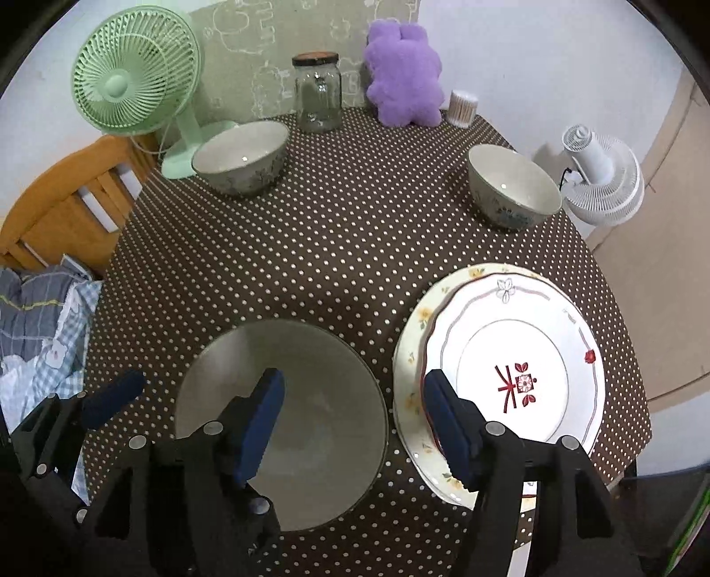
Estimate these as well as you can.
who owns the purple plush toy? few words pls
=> Can't tell from the photo.
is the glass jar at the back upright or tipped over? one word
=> Upright
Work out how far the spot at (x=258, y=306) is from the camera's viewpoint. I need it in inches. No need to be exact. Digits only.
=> 10
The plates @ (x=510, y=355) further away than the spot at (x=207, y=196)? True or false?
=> false
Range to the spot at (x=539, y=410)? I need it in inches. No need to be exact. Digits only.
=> 7
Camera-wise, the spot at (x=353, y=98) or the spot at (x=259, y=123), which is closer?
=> spot at (x=259, y=123)
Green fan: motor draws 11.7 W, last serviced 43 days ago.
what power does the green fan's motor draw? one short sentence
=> The green fan's motor draws 11.7 W.
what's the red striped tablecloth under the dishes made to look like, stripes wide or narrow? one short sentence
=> The tablecloth isn't red striped, it's dark brown with white polka dots.
